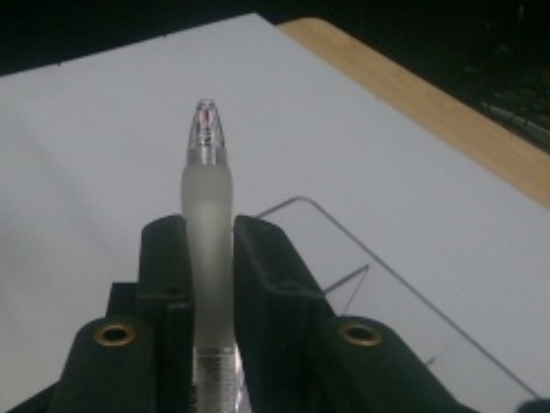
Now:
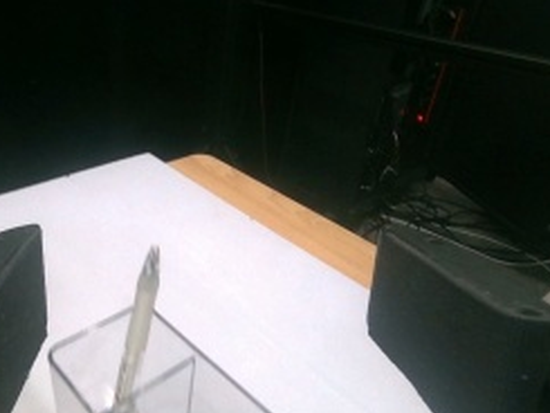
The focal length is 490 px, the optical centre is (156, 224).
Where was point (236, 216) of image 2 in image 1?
[363, 95]
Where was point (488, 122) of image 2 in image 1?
out of view
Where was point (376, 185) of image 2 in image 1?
[483, 67]
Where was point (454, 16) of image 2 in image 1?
out of view
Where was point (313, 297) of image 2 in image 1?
[455, 196]
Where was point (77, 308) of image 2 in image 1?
hidden
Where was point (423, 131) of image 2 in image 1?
out of view
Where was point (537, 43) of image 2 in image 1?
out of view
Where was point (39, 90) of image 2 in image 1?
out of view
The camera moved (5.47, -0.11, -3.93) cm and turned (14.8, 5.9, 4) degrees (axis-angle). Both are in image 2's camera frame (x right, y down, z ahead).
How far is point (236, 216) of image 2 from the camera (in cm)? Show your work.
Match in image 1: (363, 95)
Lens distortion: small
With the camera's turn undone = (363, 95) rotated by (-14.8, -5.9, -4) degrees = (295, 215)
Parallax in x = 295 − 236 = 59 px
Pixels from centre = 295 − 156 = 139 px
Depth = (focal length × move right − pixels from centre × move ahead) / parallax = (490 × 5.47 − 139 × (-3.93)) / 59 = (2680.3 − (-546.27)) / 59 = 3226.57 / 59 = 54.7 cm
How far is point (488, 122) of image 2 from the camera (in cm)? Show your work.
Match in image 1: out of view, so can't triangulate
Estimated depth ≈ 168.5 cm
